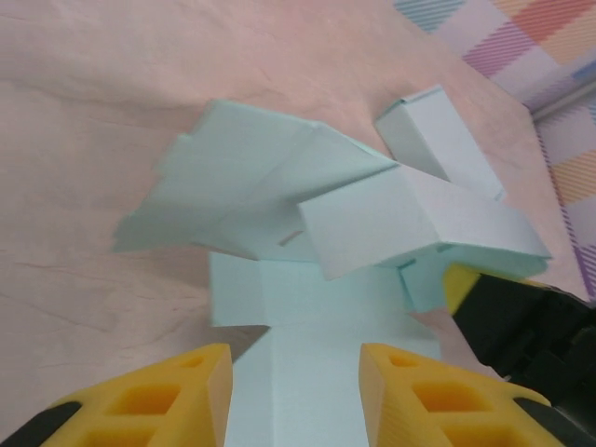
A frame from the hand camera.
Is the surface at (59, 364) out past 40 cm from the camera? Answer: no
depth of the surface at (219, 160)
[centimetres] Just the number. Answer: 12.7
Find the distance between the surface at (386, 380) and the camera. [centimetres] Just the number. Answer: 7.0
